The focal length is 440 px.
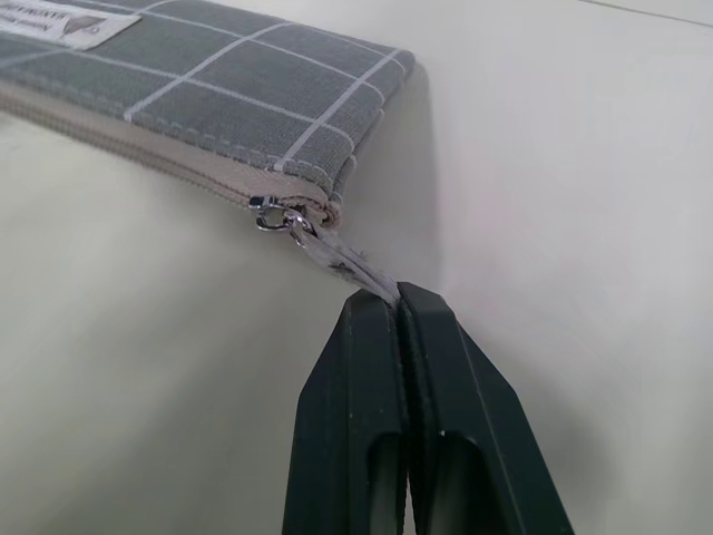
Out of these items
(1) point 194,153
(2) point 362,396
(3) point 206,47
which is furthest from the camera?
(3) point 206,47

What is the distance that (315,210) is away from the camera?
9.1 centimetres

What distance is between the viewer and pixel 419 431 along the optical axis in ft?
0.198

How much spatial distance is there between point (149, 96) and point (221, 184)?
0.098ft

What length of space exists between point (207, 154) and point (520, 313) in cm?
8.4

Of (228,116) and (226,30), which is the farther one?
(226,30)

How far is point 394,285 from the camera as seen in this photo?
0.084 meters

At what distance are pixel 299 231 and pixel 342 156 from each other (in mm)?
20

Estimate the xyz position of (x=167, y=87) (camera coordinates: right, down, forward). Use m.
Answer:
(-0.044, -0.043, 0.105)

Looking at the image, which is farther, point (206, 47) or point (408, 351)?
point (206, 47)

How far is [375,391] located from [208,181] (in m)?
0.059

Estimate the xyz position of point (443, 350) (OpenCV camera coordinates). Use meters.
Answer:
(0.014, 0.013, 0.067)

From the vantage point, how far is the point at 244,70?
0.122 metres

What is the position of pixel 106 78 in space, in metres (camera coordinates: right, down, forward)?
(-0.058, -0.045, 0.103)

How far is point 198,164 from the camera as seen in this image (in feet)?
0.300

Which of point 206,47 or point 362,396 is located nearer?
point 362,396

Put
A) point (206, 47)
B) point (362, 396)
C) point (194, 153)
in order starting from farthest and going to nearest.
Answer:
1. point (206, 47)
2. point (194, 153)
3. point (362, 396)

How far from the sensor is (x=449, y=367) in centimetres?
6.4

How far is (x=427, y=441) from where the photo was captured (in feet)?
0.190

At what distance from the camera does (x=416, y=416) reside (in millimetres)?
62

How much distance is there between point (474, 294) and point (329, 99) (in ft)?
0.214

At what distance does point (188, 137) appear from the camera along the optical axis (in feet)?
0.297

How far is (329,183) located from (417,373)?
4.3 centimetres
